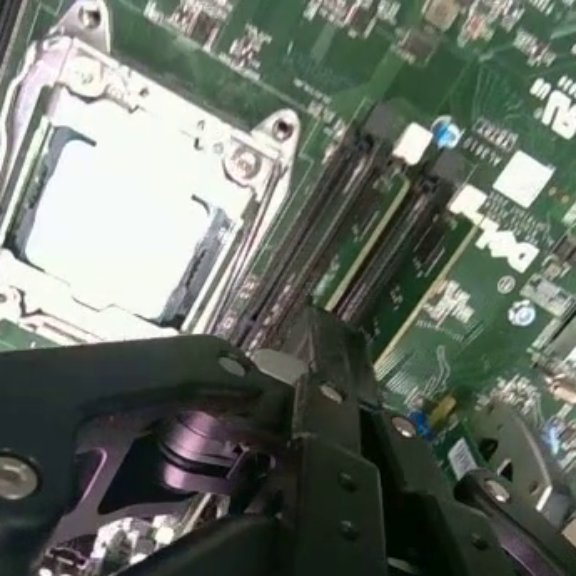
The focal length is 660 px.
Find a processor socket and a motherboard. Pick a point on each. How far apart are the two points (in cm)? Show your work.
Processor socket: pixel (129, 204), depth: about 18.4 cm
Motherboard: pixel (548, 187), depth: about 18.9 cm
Offset in the image plane: about 11.9 cm
Depth offset = 18.9 - 18.4 = 0.5 cm
Total distance = sqrt(offset in the image plane^2 + depth offset^2) = sqrt(11.9^2 + 0.5^2) = 11.9 cm
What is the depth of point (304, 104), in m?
0.18
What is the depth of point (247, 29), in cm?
16.8
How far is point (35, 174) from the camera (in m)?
0.18
